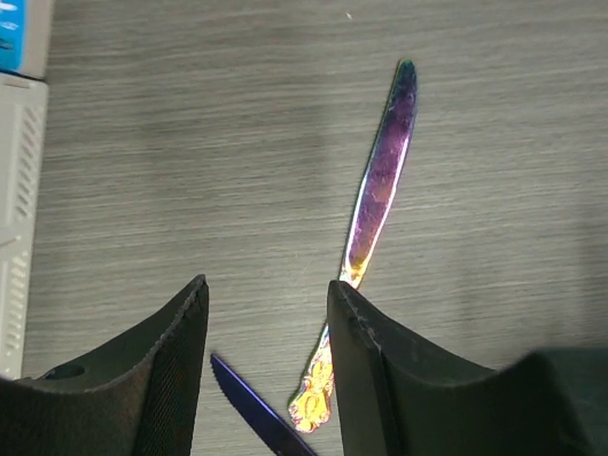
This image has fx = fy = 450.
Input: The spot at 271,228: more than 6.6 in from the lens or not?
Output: Yes
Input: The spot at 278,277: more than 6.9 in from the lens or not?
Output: Yes
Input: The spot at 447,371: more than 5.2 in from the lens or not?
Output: No
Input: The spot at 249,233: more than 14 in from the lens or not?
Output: No
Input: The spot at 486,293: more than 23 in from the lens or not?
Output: No
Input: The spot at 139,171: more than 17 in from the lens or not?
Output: No
